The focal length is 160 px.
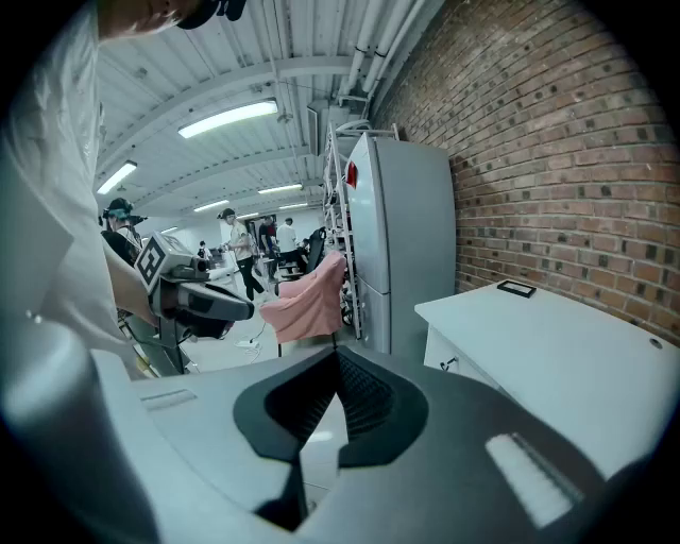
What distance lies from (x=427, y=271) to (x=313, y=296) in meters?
0.740

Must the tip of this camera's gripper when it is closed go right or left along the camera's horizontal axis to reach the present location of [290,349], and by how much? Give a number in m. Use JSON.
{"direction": "left", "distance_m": 0.477}

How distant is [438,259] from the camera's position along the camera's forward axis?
2.864ft

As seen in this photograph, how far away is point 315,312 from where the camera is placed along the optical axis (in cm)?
111.9

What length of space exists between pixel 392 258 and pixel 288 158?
10.689ft

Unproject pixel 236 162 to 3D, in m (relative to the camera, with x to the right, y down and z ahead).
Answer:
(-2.090, -2.189, 2.556)

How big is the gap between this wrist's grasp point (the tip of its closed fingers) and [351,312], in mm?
1626

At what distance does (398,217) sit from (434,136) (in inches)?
31.21

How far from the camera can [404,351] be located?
38.05 inches

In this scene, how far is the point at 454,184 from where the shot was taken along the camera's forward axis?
0.838 metres

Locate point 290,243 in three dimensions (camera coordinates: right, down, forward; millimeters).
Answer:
(-1151, -613, 3650)

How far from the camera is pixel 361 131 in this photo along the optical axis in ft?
3.786

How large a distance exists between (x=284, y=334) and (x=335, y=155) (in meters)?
1.534

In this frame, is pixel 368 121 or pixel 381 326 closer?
pixel 381 326

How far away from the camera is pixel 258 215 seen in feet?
12.877

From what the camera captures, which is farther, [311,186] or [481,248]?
[311,186]

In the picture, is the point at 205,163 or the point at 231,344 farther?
the point at 205,163

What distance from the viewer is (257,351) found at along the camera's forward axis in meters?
1.418

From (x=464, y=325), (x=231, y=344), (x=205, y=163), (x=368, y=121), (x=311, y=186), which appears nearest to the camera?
(x=464, y=325)

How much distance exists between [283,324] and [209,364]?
1037 millimetres

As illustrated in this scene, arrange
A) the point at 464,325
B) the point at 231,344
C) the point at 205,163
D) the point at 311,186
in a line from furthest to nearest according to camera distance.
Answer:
the point at 311,186 → the point at 205,163 → the point at 231,344 → the point at 464,325

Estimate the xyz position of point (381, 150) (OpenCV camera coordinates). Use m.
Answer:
(0.216, -0.612, 0.695)

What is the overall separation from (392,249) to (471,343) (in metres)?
0.578

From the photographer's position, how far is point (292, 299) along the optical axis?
1071 mm

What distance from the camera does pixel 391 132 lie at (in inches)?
45.98

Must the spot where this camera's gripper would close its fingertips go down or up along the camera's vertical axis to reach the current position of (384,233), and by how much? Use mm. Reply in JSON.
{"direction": "up", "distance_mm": 239}

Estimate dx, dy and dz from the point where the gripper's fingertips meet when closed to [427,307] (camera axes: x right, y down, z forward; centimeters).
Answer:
(32.0, 8.1, 41.5)
